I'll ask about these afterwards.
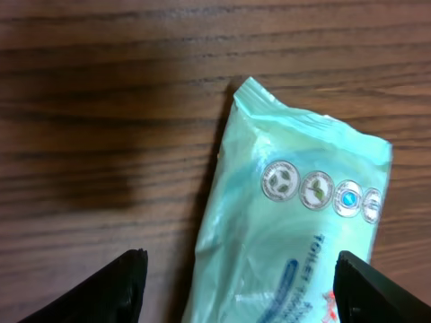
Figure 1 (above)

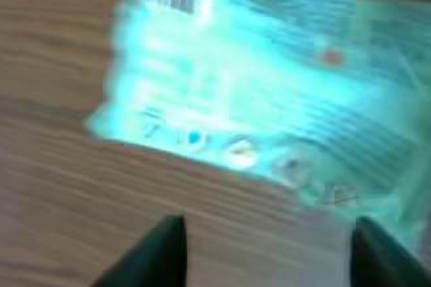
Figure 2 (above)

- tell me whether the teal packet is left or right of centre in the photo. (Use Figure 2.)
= right
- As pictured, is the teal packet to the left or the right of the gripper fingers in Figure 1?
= right
